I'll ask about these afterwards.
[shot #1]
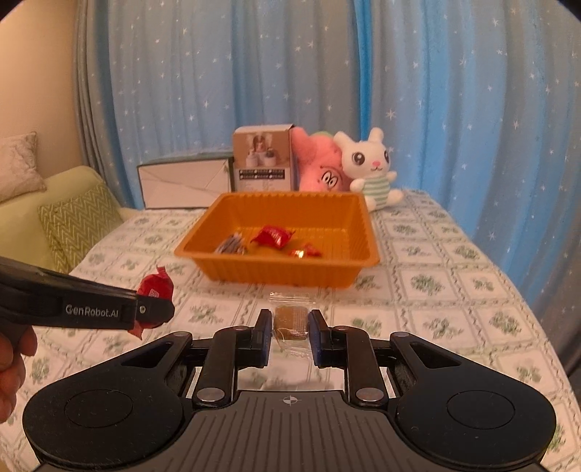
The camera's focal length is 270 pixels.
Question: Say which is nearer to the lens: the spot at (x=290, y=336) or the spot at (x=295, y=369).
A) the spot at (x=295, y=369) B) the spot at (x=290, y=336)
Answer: B) the spot at (x=290, y=336)

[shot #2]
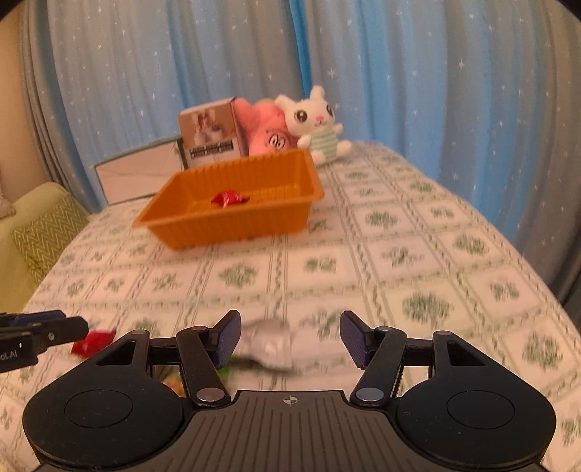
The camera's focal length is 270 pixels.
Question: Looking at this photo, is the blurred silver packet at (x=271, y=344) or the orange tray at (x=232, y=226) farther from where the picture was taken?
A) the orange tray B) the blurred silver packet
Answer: A) the orange tray

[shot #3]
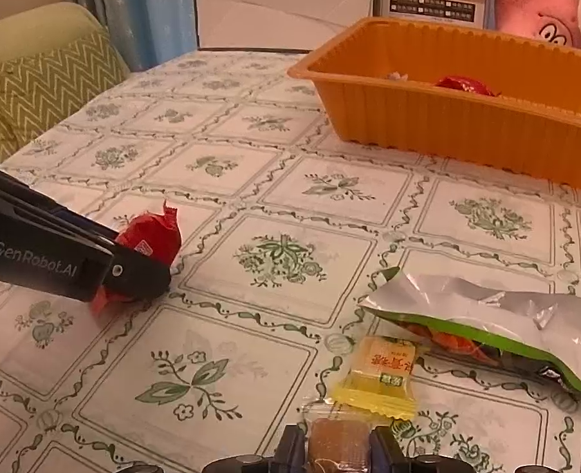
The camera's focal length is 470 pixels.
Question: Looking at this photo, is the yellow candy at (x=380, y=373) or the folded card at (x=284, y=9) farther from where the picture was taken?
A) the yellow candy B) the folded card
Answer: B) the folded card

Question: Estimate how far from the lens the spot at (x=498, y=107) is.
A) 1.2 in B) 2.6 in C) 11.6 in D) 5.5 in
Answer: C) 11.6 in

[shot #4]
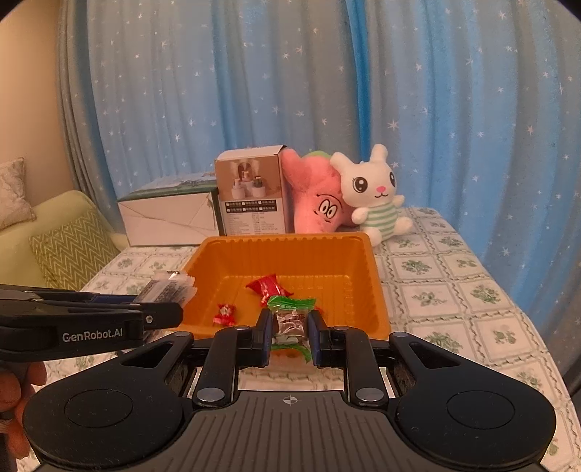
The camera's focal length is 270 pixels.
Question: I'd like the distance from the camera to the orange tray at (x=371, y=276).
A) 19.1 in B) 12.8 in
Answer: B) 12.8 in

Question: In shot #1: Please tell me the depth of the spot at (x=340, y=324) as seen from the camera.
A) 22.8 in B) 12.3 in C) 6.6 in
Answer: B) 12.3 in

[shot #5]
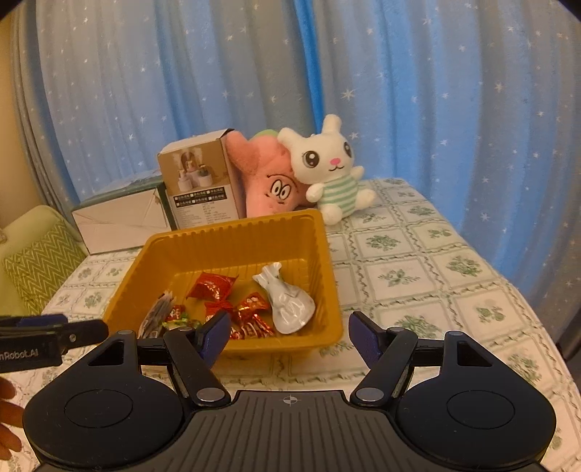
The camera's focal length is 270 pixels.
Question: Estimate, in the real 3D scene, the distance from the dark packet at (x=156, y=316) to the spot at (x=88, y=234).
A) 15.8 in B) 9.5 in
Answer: A) 15.8 in

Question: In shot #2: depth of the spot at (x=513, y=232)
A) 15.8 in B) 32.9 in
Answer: B) 32.9 in

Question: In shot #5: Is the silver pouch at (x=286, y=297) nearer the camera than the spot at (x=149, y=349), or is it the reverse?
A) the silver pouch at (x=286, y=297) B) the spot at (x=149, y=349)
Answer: B) the spot at (x=149, y=349)

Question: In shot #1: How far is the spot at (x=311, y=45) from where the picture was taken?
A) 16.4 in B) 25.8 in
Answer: B) 25.8 in

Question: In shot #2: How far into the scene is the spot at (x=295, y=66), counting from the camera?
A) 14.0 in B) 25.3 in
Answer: B) 25.3 in

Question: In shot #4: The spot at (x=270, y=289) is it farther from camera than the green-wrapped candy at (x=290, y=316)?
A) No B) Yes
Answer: B) Yes

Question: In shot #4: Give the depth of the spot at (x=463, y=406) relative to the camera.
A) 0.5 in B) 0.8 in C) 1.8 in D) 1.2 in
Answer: C) 1.8 in

